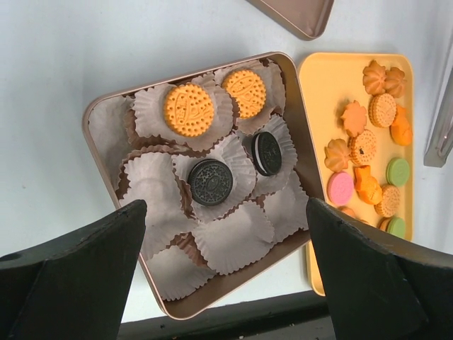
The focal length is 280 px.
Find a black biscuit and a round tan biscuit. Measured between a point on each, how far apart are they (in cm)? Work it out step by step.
Black biscuit: pixel (209, 180), depth ≈ 26.4 cm
Round tan biscuit: pixel (187, 106), depth ≈ 24.8 cm
Offset in the image plane ≈ 6.9 cm
Depth offset = 26.4 − 24.8 = 1.6 cm
Total distance = √(offset in the image plane² + depth offset²) = √(6.9² + 1.6²) = 7.1 cm
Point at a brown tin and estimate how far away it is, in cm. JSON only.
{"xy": [185, 308], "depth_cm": 23.3}
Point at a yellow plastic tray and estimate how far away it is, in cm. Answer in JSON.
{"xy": [329, 76], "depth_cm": 34.1}
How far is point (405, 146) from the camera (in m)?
0.424
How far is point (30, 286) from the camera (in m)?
0.063
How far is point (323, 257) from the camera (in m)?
0.125
